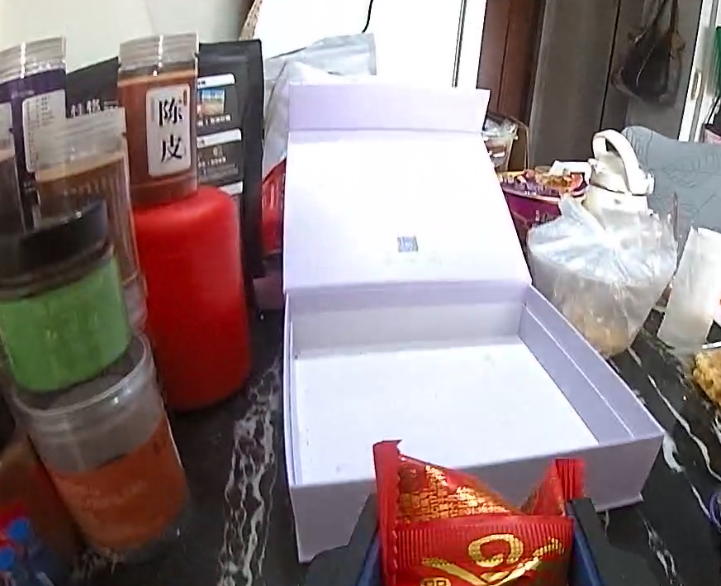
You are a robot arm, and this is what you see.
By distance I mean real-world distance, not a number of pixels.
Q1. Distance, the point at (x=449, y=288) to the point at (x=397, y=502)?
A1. 35.2 cm

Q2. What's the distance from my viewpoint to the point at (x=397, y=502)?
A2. 9.7 cm

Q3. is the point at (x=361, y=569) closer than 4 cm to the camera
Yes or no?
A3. no

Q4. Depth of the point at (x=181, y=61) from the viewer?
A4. 30.6 cm

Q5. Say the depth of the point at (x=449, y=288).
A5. 43.9 cm

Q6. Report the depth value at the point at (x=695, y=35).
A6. 156.1 cm

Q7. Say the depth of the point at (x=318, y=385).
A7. 39.8 cm

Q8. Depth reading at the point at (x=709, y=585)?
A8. 20.5 cm

